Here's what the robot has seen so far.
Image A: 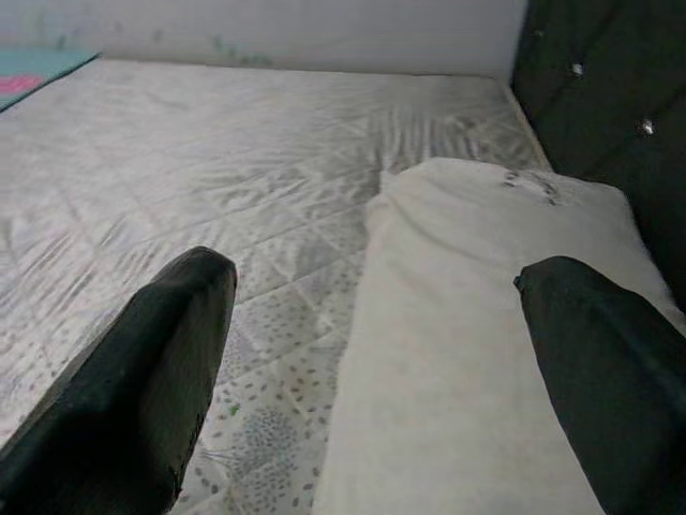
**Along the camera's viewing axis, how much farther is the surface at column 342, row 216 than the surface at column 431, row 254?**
29.7 cm

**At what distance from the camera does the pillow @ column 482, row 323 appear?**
34.2 cm

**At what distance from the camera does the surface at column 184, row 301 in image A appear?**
7.2 cm

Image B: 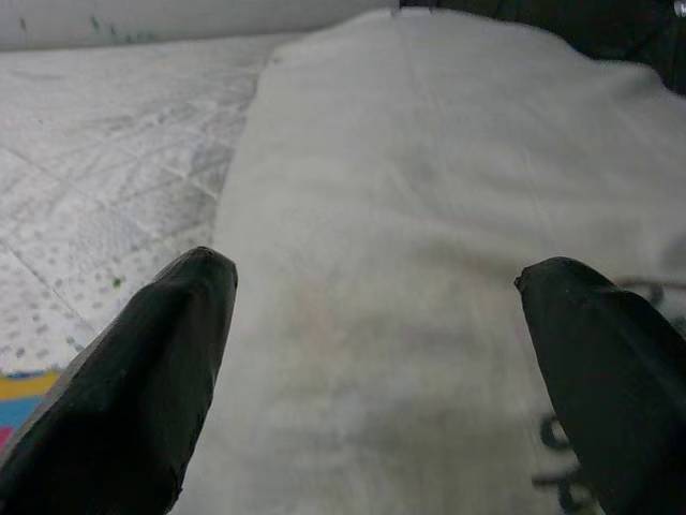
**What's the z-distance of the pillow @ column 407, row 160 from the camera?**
19.3 cm

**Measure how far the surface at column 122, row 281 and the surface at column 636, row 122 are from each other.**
38.6 cm

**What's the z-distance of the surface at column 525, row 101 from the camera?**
21.8 cm

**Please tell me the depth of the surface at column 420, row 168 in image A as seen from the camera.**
59.9 cm

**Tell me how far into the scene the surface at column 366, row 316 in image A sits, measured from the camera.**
41.2 cm

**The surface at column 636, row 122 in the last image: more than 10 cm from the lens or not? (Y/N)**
Y

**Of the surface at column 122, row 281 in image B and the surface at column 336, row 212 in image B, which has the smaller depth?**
The surface at column 336, row 212 in image B

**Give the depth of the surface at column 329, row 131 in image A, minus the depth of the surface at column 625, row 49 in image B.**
54.2 cm

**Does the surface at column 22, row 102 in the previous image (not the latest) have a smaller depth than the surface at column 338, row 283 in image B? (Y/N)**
N

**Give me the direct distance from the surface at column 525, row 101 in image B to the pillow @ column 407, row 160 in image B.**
7.5 cm

